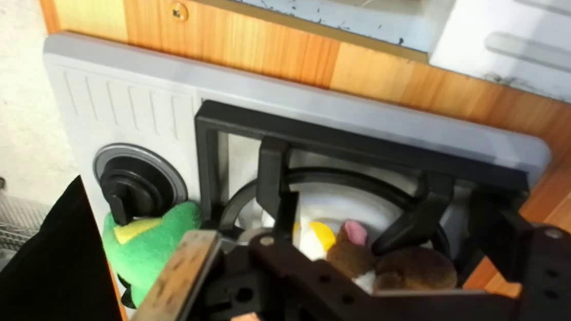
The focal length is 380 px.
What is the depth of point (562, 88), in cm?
14.5
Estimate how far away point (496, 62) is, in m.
0.143
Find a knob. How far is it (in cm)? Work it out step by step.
Pixel: (139, 179)
Endpoints: (103, 195), (167, 179)
Apparent size = √((167 − 103)² + (195 − 179)²) = 66 px
Physical size ≈ 3.2 cm
Distance from the camera = focal length × physical size ÷ apparent size = 380 × 3.2 ÷ 66 = 18.4 cm
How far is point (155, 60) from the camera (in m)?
0.156
